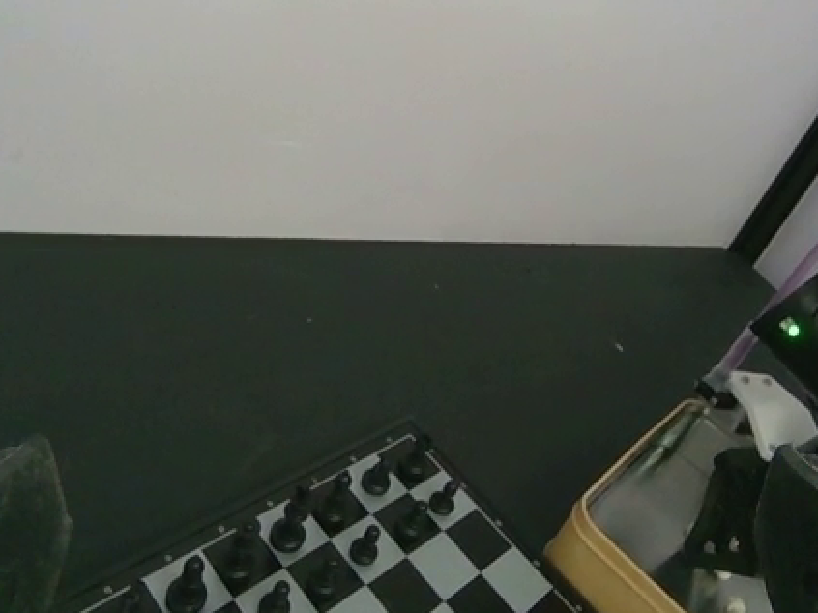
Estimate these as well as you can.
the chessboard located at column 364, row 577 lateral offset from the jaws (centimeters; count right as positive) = -2.9
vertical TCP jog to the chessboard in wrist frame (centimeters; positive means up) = -27.0
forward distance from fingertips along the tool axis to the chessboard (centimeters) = 21.3
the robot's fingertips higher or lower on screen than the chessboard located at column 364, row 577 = higher
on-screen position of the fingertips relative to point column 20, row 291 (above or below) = below
